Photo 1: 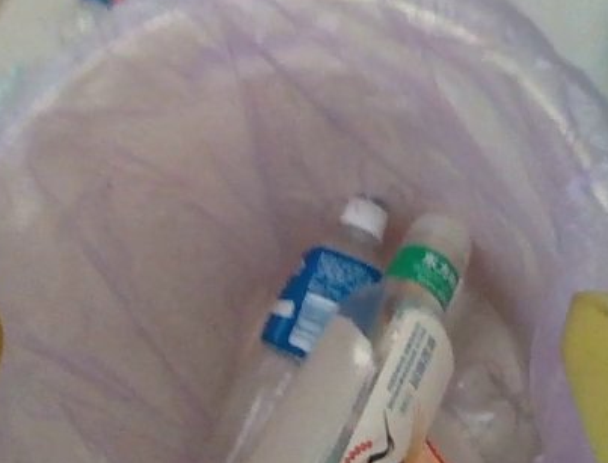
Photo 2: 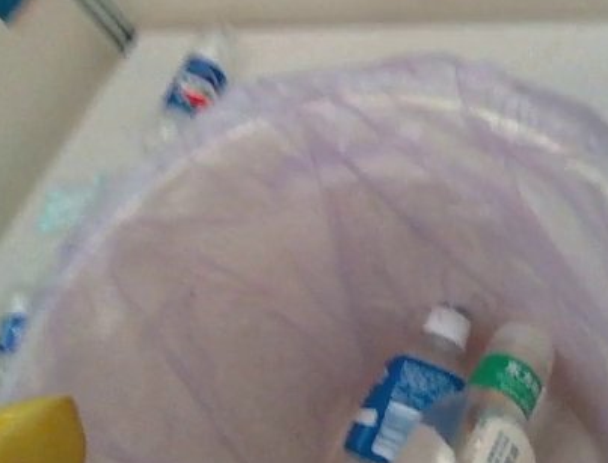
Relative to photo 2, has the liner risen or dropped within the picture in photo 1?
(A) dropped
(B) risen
(B) risen
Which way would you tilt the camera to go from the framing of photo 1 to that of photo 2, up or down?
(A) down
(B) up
(B) up
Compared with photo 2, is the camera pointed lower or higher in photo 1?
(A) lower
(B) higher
(A) lower
